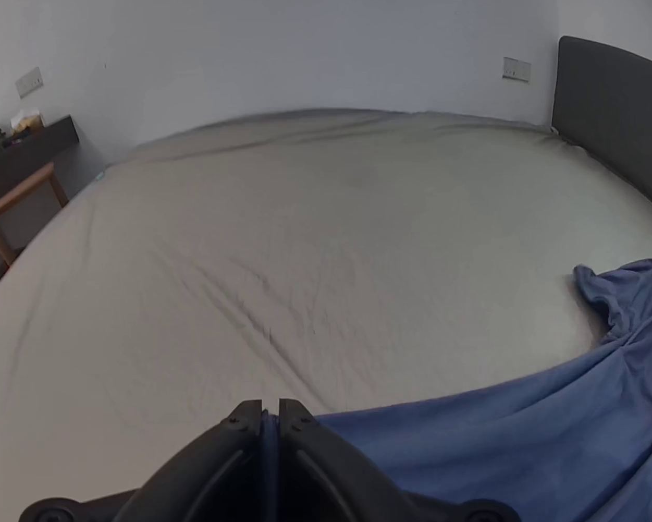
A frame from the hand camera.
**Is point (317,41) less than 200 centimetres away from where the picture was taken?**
Yes

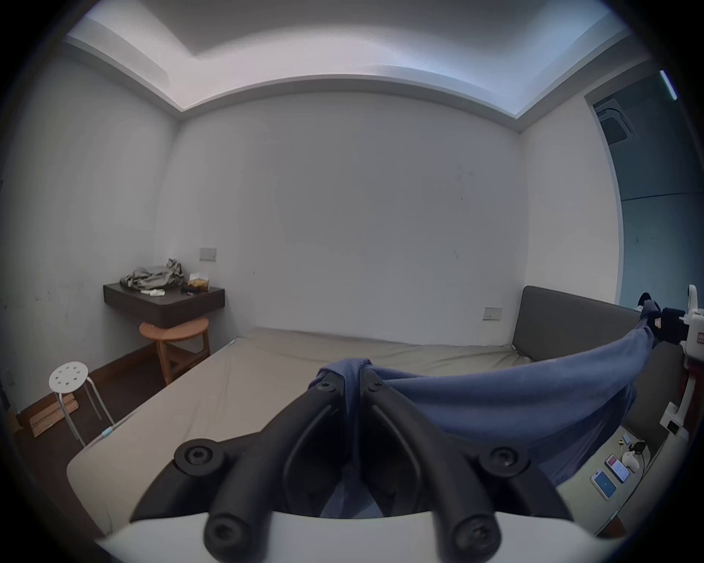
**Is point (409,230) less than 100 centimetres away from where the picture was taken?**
No

